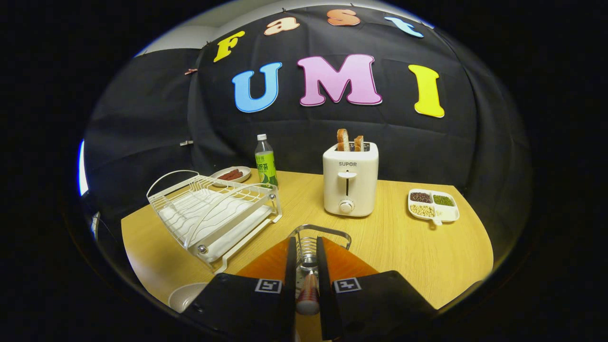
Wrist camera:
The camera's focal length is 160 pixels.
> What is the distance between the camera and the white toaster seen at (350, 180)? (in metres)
Around 0.309 m.
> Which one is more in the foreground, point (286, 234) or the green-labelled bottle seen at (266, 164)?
Point (286, 234).
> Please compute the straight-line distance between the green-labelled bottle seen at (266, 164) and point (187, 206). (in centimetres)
Around 32.5 cm.
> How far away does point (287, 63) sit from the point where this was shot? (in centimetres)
Around 54.1 cm.
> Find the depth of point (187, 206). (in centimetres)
Around 39.4 cm.
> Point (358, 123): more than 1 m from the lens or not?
No.
